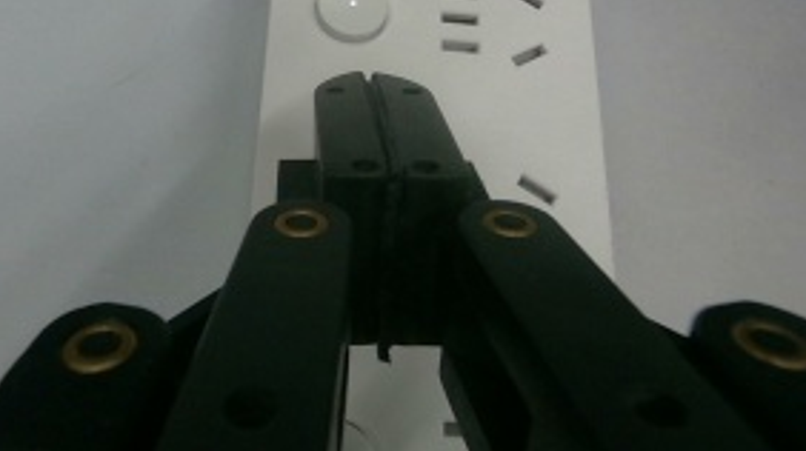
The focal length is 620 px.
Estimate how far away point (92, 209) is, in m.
0.141
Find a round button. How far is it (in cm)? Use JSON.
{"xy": [352, 9], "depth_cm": 12.6}
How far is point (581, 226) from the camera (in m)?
0.117
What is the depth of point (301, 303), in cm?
6.3
